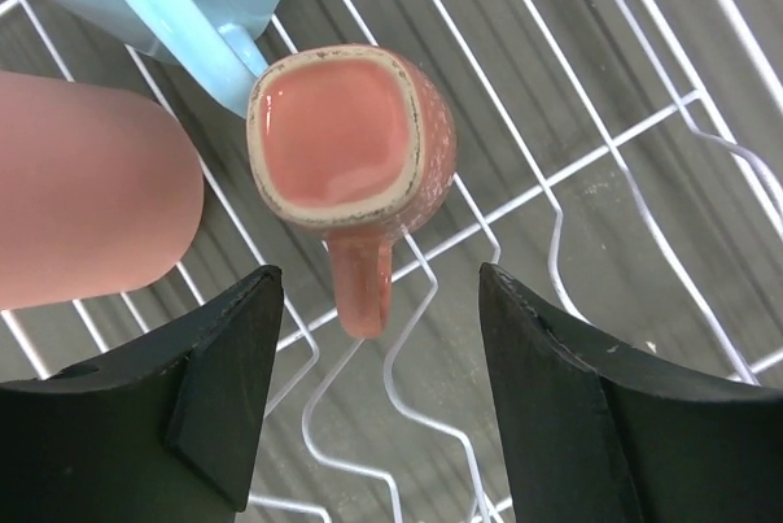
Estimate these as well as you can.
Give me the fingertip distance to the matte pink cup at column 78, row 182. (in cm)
9.1cm

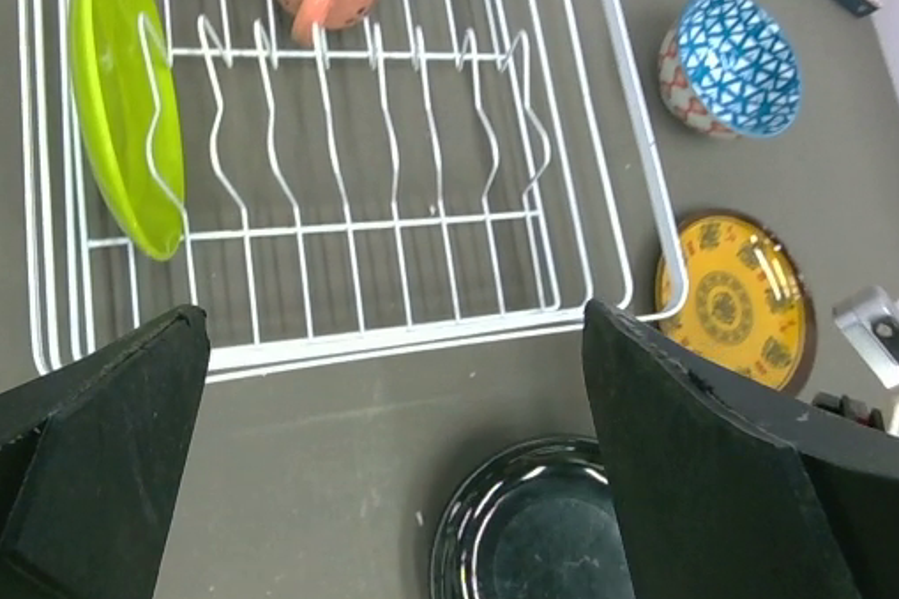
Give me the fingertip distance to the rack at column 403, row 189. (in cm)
29.6cm

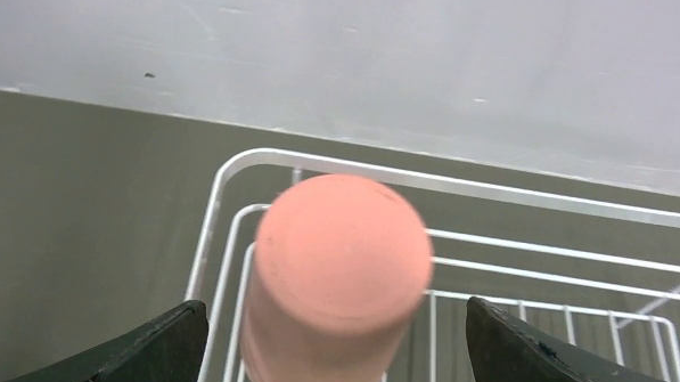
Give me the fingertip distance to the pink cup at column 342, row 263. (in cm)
1.6cm

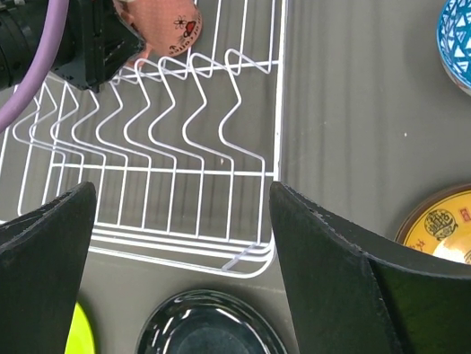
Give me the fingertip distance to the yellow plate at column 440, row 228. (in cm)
24.1cm

